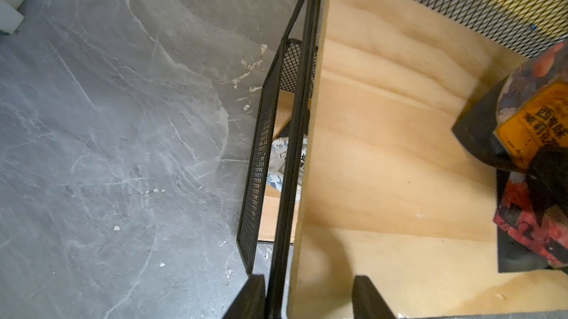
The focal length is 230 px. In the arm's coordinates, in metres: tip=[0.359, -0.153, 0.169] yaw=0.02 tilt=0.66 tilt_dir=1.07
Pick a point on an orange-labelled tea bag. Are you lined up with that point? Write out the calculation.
Orange-labelled tea bag: pixel (534, 124)
Going straight down, the gripper lands at: (305, 289)
Gap right in the picture ≈ 0.128 m
Gap up in the picture ≈ 0.068 m
Picture right, in the arm's axes = (cos(yaw), sin(yaw)) = (cos(0.02), sin(0.02)) = (1.000, 0.020)
Picture up, in the arm's axes = (-sin(yaw), cos(yaw)) = (-0.020, 1.000)
Move = gap right × picture right + gap up × picture up = 0.128 × (1.000, 0.020) + 0.068 × (-0.020, 1.000) = (0.127, 0.071) m
New position = tip + move = (0.359, -0.153) + (0.127, 0.071) = (0.486, -0.082) m
Distance to move = √(0.127² + 0.071²) = 0.145 m
Lined up (within 0.02 m)? 0.145 ≥ 0.02, so no
